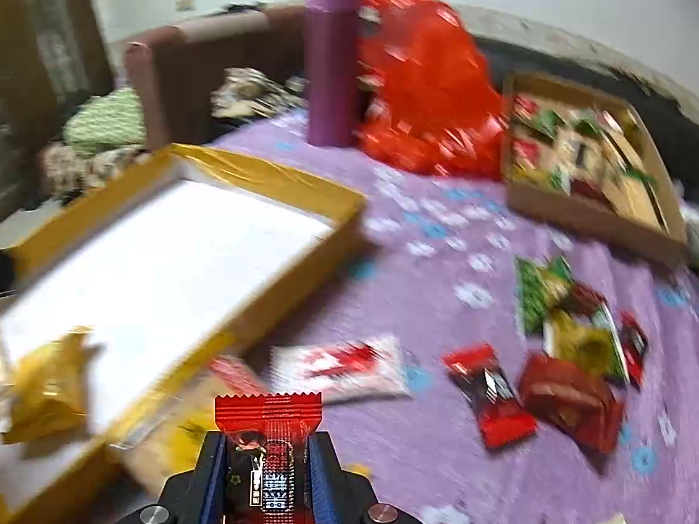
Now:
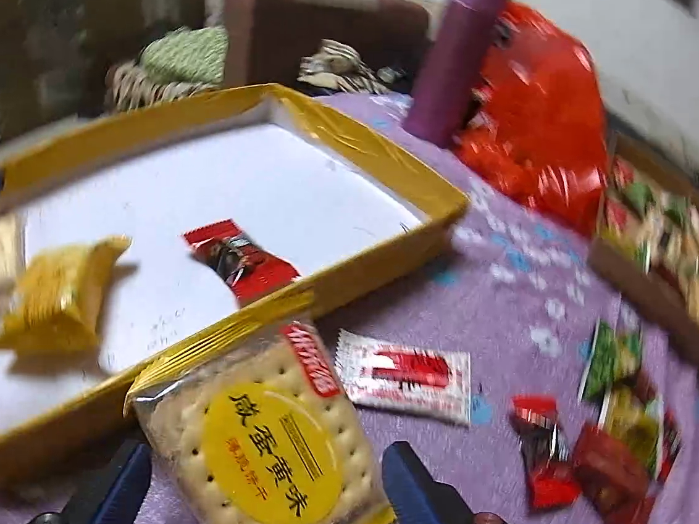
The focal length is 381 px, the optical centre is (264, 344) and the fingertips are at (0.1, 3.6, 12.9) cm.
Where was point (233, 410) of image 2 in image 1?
[189, 439]
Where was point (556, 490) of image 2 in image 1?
[506, 427]
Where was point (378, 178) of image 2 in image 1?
[286, 202]
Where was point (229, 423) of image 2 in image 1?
[185, 448]
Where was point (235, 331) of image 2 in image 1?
[177, 378]
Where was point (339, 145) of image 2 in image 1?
[246, 183]
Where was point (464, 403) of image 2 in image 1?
[399, 378]
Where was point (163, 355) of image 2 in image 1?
[131, 411]
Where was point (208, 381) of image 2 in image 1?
[167, 422]
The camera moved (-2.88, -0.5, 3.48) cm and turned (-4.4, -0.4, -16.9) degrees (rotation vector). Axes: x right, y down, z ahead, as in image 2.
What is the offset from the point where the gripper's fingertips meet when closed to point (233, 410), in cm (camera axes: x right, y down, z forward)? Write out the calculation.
Same point in image 1: (189, 439)
Lens distortion: small
Without the rotation = (189, 439) rotated by (4.4, 0.4, 16.9) degrees = (173, 384)
Shift in x = 173 - 233 = -60 px
Pixels from centre = 173 - 264 = -91 px
Depth = (focal length × move right - pixels from centre × move ahead) / shift = (381 × (-2.88) - (-91) × 3.48) / (-60) = (-1097.28 - (-316.68)) / (-60) = -780.6 / (-60) = 13.0 cm
Right of the camera = (x - centre x) × depth / focal length = (233 - 264) × 13.0 / 381 = -1.1 cm
Down from the camera = (y - centre y) × depth / focal length = (410 - 344) × 13.0 / 381 = 2.3 cm
From the fingertips = (right, down, depth) - fingertips = (-1.1, 2.3, 13.0) - (0.1, 3.6, 12.9) = (-1.2, -1.3, 0.1) cm
Is that point where the fingertips would close? maybe
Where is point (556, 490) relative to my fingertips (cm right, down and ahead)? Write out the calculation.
Same point in image 1: (506, 427)
Lens distortion: too large to triangulate
Estimated depth ≈ 13.2 cm
Right of the camera ≈ 14.0 cm
Down from the camera ≈ 7.0 cm
From the fingertips = (right, down, depth) - fingertips = (14.0, 7.0, 13.2) - (0.1, 3.6, 12.9) = (13.9, 3.4, 0.3) cm
Is that point where the fingertips would close? no
